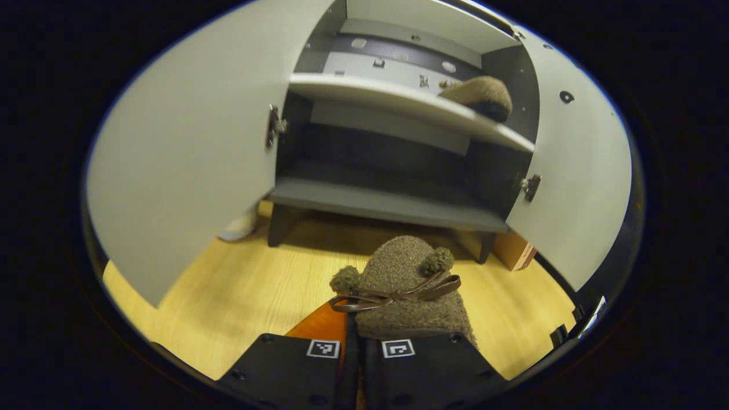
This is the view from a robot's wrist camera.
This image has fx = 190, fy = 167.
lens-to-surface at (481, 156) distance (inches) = 17
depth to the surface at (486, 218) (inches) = 12
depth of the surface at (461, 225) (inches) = 11
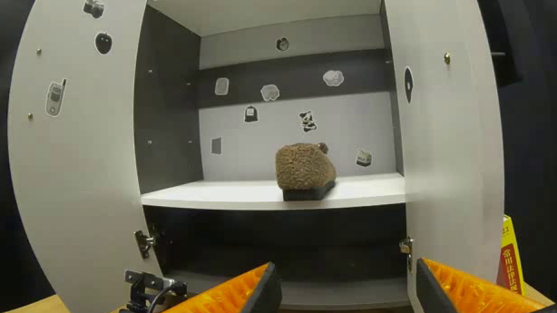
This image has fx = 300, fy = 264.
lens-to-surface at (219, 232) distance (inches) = 31
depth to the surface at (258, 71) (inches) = 28
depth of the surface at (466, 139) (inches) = 6
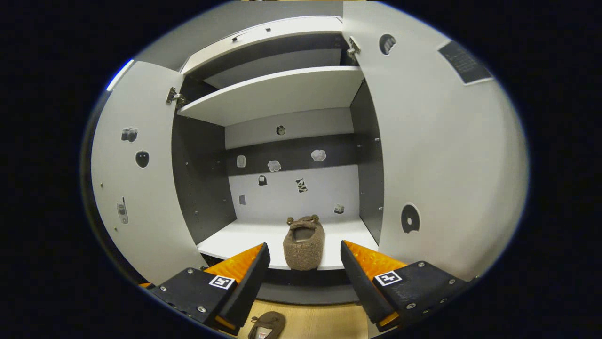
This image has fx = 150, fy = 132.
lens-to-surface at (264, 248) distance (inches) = 5
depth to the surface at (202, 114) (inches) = 14
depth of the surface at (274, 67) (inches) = 14
